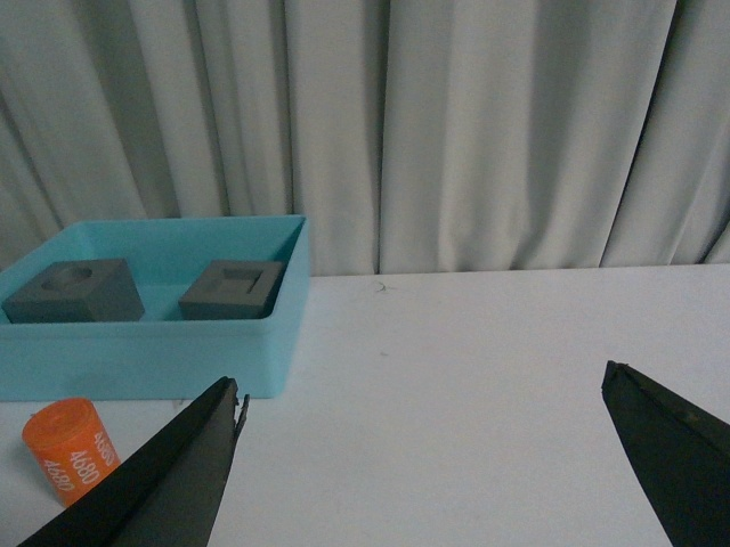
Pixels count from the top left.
100 mm — is the cylinder closer than that to the camera?
Nope

